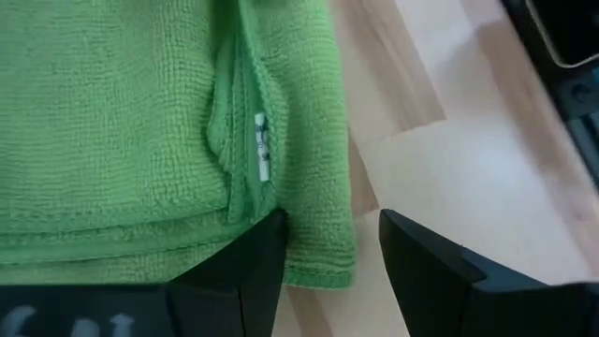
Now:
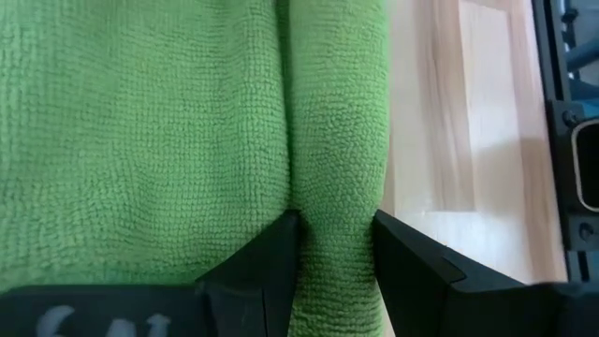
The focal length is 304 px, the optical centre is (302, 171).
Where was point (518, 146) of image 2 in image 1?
[476, 39]
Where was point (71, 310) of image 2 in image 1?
on the gripper
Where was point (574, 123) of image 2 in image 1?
out of view
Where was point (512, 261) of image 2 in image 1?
[505, 154]
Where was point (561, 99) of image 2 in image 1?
out of view
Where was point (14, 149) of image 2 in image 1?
out of view
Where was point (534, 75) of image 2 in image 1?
out of view
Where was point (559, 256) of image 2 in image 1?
[561, 134]
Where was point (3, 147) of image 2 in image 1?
out of view
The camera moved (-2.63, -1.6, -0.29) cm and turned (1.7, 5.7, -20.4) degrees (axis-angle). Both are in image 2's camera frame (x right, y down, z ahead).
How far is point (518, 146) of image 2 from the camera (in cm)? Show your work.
In image 1: (476, 39)
Lens distortion: small
Without the rotation = (476, 39) rotated by (-1.7, -5.7, 20.4) degrees = (468, 115)
Parallax in x = 468 − 518 = -50 px
Pixels from centre = 468 − 302 = 166 px
Depth = (focal length × move right − pixels from centre × move ahead) ÷ parallax = (304 × (-2.63) − 166 × (-0.29)) ÷ (-50) = (-799.52 − (-48.14)) ÷ (-50) = -751.38 ÷ (-50) = 15.0 cm
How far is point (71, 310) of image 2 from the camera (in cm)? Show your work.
In image 1: it moves with the camera, so can't triangulate
Depth by eye ≈ 3.5 cm
